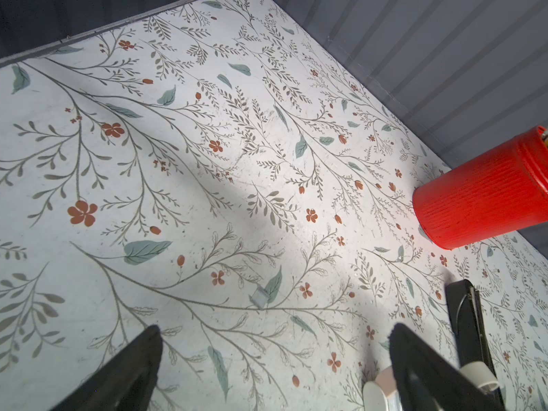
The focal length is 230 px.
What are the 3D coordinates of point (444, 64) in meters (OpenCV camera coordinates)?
(0.313, -0.242, 0.421)

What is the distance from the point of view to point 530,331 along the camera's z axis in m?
0.372

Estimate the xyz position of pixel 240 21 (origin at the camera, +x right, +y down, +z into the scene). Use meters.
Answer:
(-0.052, -0.268, 0.359)

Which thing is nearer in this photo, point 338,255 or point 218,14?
point 338,255

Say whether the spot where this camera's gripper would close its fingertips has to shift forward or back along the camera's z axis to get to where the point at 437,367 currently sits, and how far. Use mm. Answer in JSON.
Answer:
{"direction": "back", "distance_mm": 24}

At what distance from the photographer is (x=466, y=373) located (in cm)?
19.9

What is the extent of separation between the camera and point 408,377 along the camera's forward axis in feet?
0.268

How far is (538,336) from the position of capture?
1.240 ft

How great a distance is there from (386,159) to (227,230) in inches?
11.94

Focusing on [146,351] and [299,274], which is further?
[299,274]

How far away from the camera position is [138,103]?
8.93 inches

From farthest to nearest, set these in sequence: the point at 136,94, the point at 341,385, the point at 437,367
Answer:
the point at 136,94 > the point at 341,385 > the point at 437,367

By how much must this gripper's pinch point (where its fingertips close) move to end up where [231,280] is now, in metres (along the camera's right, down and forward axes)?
(-0.036, 0.010, 0.105)

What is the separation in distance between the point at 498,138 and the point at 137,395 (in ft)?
2.135

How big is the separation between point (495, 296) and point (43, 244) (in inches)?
22.41

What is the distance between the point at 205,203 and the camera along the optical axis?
21.6 cm

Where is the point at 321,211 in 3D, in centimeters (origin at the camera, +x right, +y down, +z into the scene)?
(5.7, 0.6, 27.7)

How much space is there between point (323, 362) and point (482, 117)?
20.58 inches

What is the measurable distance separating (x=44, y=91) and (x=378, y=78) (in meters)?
0.528

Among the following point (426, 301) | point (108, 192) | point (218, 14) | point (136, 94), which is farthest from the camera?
point (218, 14)

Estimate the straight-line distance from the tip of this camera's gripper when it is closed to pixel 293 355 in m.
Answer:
0.125

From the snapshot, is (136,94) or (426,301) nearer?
(136,94)

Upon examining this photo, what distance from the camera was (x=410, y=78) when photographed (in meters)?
0.458

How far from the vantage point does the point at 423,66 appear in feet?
1.434

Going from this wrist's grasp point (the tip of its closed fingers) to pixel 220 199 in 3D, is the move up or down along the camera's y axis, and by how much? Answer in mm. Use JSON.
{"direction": "up", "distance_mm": 56}

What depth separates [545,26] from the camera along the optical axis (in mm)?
341

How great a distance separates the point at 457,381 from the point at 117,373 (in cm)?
9.9
